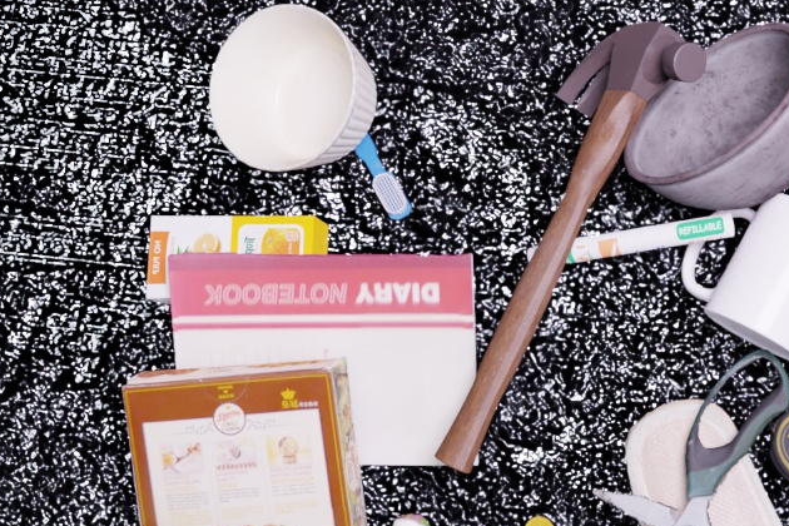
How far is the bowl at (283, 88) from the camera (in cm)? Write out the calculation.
Endpoints: (208, 88), (376, 88)
Real size ~ 11.8 cm
Apparent size = 376 - 208 = 168 px
Focal length ~ 1150 px
Distance = focal length * real size / apparent size = 1150 * 11.8 / 168 = 80.8 cm
